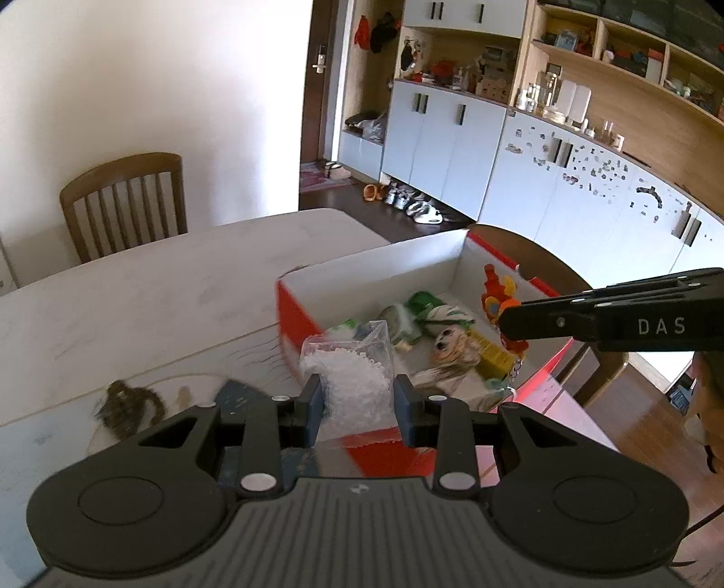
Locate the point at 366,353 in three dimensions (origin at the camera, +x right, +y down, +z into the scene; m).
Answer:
(0.004, 0.026, 0.168)

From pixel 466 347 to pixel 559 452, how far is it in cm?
30.2

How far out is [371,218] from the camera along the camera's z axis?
93.84 inches

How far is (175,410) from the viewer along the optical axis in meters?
0.302

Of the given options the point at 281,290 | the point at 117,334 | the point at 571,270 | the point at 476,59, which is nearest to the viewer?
the point at 281,290

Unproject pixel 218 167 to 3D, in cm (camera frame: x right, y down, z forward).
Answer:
(-53.2, -50.9, 113.3)

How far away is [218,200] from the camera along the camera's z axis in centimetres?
121.9

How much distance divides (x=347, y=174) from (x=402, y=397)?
297.7 cm

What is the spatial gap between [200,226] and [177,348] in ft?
3.362

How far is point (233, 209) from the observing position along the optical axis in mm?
1281

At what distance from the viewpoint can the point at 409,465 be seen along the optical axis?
21.3 cm

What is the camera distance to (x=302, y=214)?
2.145 ft

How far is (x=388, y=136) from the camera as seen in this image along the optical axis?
2438mm

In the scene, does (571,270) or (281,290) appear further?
(571,270)

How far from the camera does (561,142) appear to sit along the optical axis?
56.05 inches

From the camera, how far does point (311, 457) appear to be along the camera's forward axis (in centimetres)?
29.0

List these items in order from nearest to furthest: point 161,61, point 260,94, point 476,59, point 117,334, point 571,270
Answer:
point 117,334 < point 571,270 < point 161,61 < point 260,94 < point 476,59

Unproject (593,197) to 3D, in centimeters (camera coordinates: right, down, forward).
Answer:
(122.2, -54.2, 140.2)

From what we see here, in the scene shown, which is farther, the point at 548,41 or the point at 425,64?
the point at 425,64

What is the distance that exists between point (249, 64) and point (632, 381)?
235.3 centimetres

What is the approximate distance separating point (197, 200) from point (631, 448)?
2.151 metres

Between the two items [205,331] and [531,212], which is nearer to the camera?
[205,331]

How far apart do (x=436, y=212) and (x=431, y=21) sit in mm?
1424
